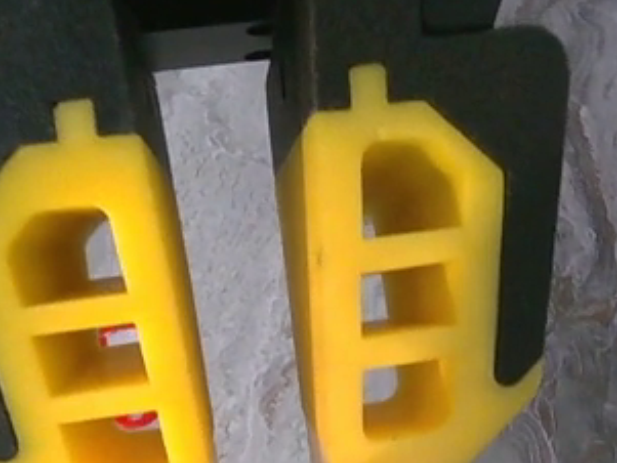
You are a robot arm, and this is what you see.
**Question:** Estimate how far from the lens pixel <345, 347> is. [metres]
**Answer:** 0.087 metres.

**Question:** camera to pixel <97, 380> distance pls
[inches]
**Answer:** 3.4 inches.

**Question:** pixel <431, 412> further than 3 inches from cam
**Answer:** Yes.

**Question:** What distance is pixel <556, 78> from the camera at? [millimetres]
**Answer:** 82 millimetres.

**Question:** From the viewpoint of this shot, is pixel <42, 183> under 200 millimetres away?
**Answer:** Yes.

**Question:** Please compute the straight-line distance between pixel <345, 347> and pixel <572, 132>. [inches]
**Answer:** 13.0 inches.

